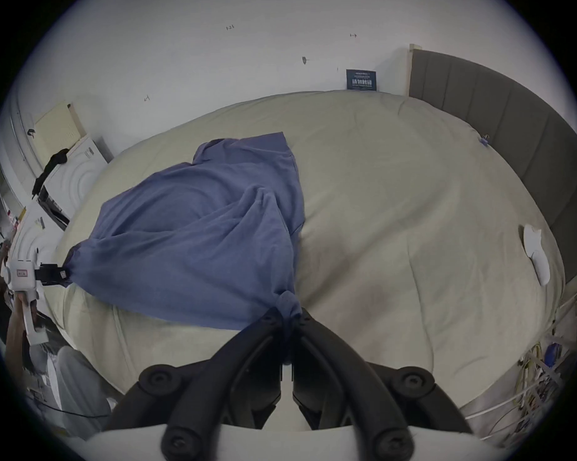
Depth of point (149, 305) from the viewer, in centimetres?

The distance between the lens and point (149, 305) is 16.8cm.

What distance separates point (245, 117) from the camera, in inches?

Relative to the camera, point (245, 117) sits at a depth of 21.1in.

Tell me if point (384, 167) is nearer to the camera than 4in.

no

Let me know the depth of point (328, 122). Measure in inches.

Measured from the camera, point (328, 122) is 15.9in away.

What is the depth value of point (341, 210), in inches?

The estimated depth of point (341, 210) from the camera is 9.1in.

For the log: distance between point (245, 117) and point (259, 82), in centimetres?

The segment joining point (245, 117) and point (259, 82) has a length of 43.4cm.

